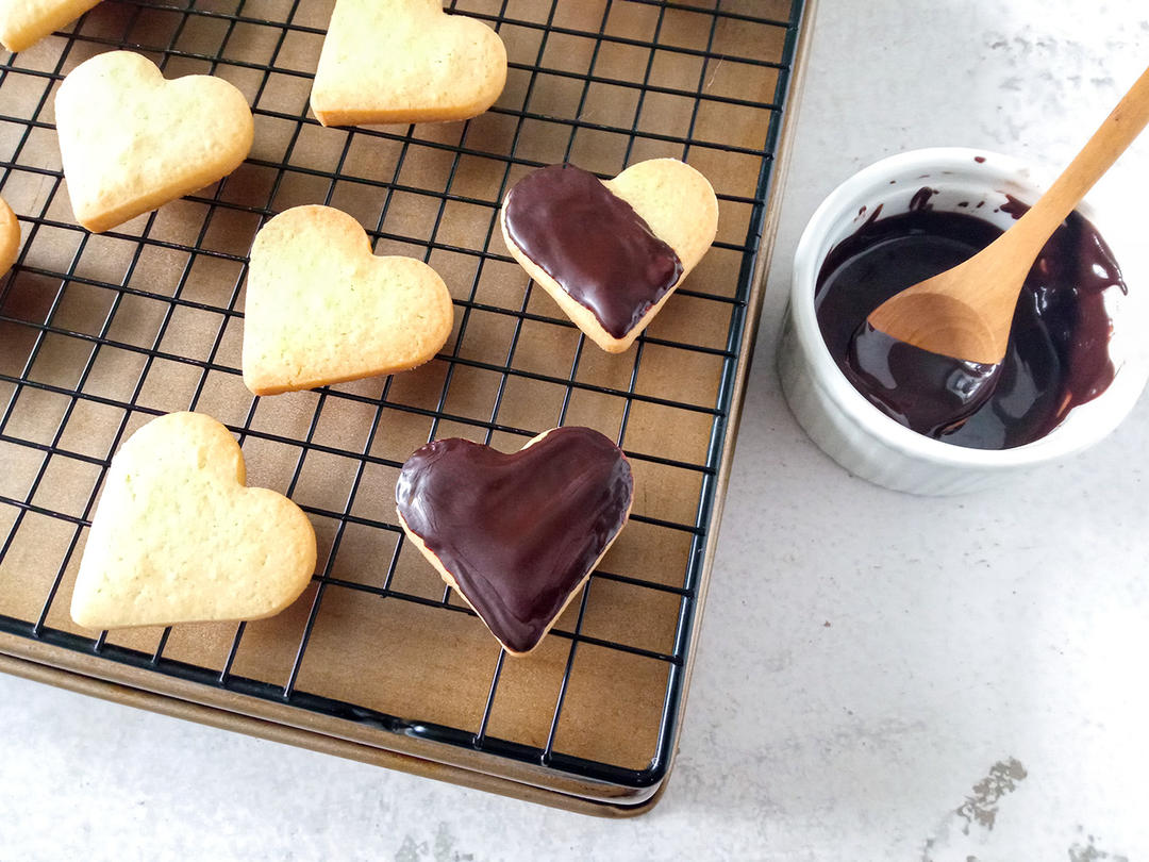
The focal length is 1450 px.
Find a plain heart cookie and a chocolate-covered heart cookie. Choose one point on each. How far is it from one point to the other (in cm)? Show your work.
Plain heart cookie: pixel (188, 534), depth ≈ 34.6 cm
Chocolate-covered heart cookie: pixel (517, 521), depth ≈ 33.8 cm
Offset across the image ≈ 7.9 cm
Depth offset = 34.6 − 33.8 = 0.8 cm
Total distance = √(offset across the image² + depth offset²) = √(7.9² + 0.8²) = 7.9 cm
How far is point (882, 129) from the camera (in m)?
0.436
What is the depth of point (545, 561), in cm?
33.5
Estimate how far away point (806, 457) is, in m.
0.401
